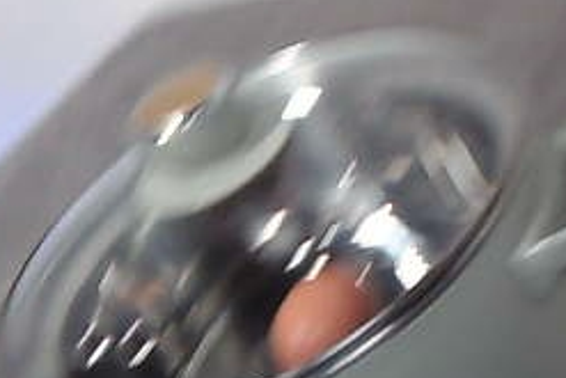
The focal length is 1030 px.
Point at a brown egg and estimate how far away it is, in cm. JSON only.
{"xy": [331, 303], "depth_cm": 44.0}
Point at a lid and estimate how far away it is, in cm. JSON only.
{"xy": [198, 239], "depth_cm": 48.7}
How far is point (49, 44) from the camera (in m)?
1.16
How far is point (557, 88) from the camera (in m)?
0.64
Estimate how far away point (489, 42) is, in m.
0.73
